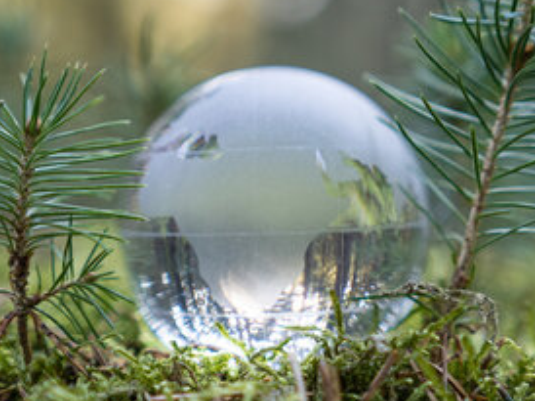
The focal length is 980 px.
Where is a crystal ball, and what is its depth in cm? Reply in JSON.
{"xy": [272, 212], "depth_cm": 25.8}
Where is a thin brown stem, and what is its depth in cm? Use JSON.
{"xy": [22, 249], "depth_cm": 24.2}
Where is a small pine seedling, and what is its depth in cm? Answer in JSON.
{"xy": [514, 85], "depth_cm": 25.9}
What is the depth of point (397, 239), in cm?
27.3
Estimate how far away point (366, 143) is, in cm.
27.3
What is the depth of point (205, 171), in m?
0.266
